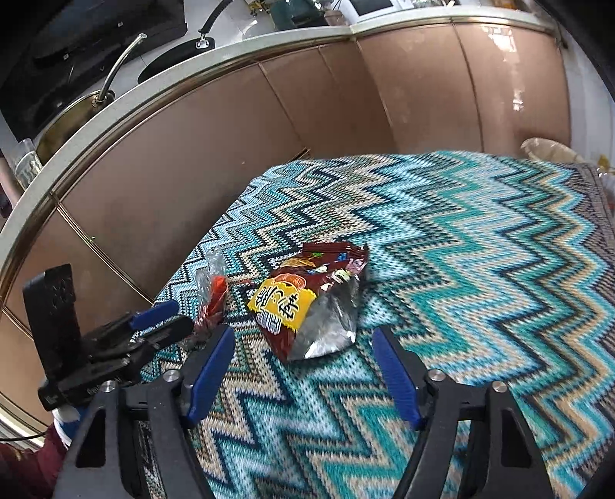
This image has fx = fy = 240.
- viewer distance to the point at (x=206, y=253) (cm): 34.9
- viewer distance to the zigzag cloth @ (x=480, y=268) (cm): 14.4
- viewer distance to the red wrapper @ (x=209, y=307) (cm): 22.0
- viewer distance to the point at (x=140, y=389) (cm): 6.5
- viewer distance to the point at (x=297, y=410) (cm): 14.1
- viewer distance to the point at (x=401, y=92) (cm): 76.4
